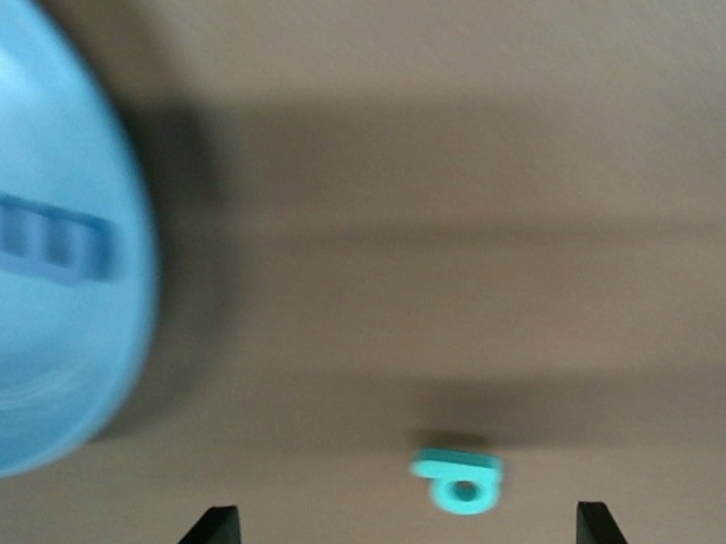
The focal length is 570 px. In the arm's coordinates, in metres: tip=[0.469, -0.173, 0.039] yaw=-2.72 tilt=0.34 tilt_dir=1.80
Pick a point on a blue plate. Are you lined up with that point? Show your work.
Blue plate: pixel (63, 219)
Where the gripper would land: (427, 416)
Gap right in the picture ≈ -0.112 m
Gap up in the picture ≈ 0.077 m
Picture right, in the arm's axes = (cos(yaw), sin(yaw)) = (cos(-2.72), sin(-2.72)) = (-0.912, -0.409)
Picture up, in the arm's axes = (-sin(yaw), cos(yaw)) = (0.409, -0.912)
Move = gap right · picture right + gap up · picture up = -0.112 · (-0.912, -0.409) + 0.077 · (0.409, -0.912) = (0.134, -0.024) m
Goal = tip + move = (0.469, -0.173) + (0.134, -0.024) = (0.603, -0.197) m
Distance to move = √(0.134² + (-0.024)²) = 0.136 m
Lined up (within 0.02 m)? 0.136 ≥ 0.02, so no
